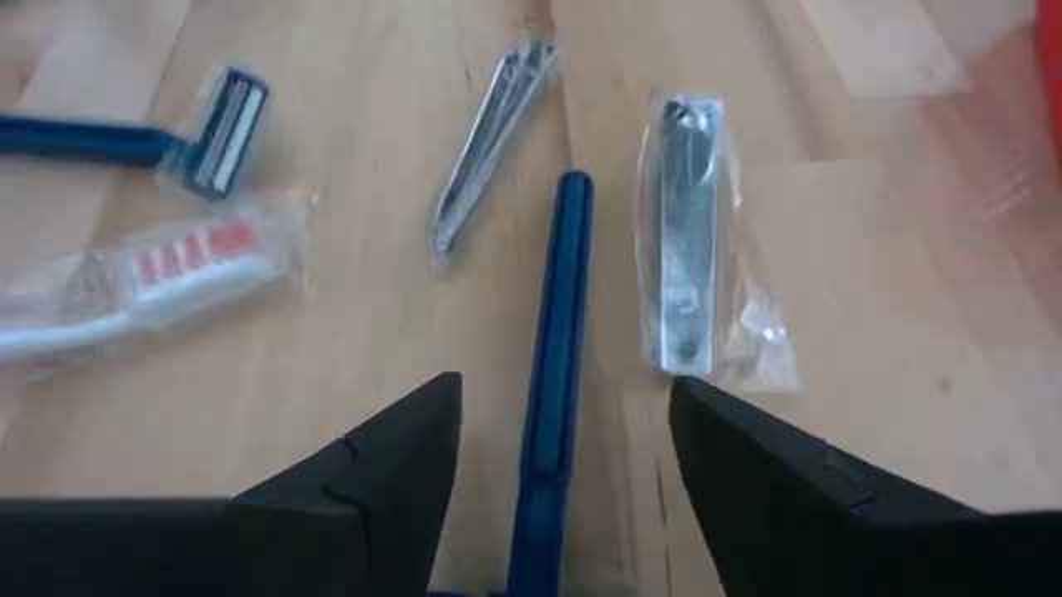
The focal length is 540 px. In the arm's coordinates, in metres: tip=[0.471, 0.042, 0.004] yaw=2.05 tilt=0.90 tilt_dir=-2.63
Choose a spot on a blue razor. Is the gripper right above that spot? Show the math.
Blue razor: at (548, 382)
Where the gripper would land: (576, 403)
Offset right in the picture ≈ -0.007 m
Offset up in the picture ≈ 0.005 m
Picture right, in the arm's axes = (cos(yaw), sin(yaw)) = (cos(2.05), sin(2.05)) = (-0.461, 0.887)
Picture up, in the arm's axes = (-sin(yaw), cos(yaw)) = (-0.887, -0.461)
Move = offset right × picture right + offset up × picture up = -0.007 × (-0.461, 0.887) + 0.005 × (-0.887, -0.461) = (-0.001, -0.009) m
New position = tip + move = (0.471, 0.042) + (-0.001, -0.009) = (0.470, 0.033) m
Length of the move = √((-0.001)² + (-0.009)²) = 0.009 m
Lined up (within 0.02 m)? 0.009 < 0.02, so yes
